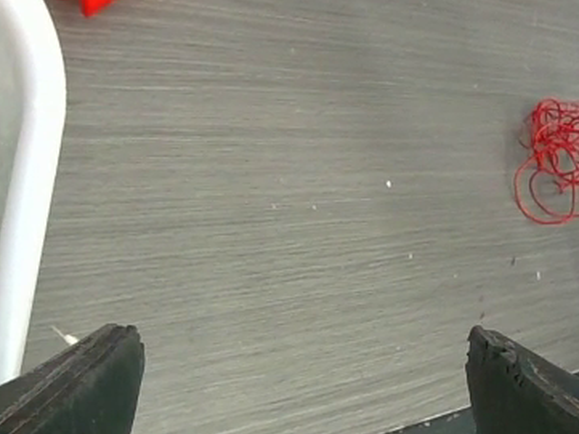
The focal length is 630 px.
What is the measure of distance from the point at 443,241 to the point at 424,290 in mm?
52

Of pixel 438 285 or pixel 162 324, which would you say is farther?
pixel 438 285

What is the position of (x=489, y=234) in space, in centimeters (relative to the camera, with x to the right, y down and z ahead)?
(18.2, 1.6, 56.2)

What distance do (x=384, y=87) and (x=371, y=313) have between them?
20.0 centimetres

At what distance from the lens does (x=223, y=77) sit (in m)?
0.46

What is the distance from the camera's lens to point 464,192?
561 millimetres

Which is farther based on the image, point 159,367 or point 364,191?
point 364,191

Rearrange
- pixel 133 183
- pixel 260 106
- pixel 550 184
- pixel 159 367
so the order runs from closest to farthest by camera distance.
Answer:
1. pixel 159 367
2. pixel 133 183
3. pixel 260 106
4. pixel 550 184

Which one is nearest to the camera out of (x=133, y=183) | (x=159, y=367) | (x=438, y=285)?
(x=159, y=367)

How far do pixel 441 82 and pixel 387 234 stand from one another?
0.585 feet

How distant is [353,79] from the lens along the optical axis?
1.741ft

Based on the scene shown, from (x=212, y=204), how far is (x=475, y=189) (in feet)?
0.87

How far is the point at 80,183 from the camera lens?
15.18 inches

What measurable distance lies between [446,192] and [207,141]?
22.4 cm

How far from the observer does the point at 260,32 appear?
49.4 cm

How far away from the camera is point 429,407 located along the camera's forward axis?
46.9cm

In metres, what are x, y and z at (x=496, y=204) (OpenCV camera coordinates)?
(0.193, -0.012, 0.580)

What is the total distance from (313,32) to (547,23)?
13.62 inches

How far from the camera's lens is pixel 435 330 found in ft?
1.62

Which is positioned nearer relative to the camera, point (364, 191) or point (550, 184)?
point (364, 191)

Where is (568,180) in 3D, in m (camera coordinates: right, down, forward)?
(0.291, -0.039, 0.646)

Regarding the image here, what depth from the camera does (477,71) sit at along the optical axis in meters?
0.62

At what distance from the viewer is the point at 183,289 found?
0.40 meters
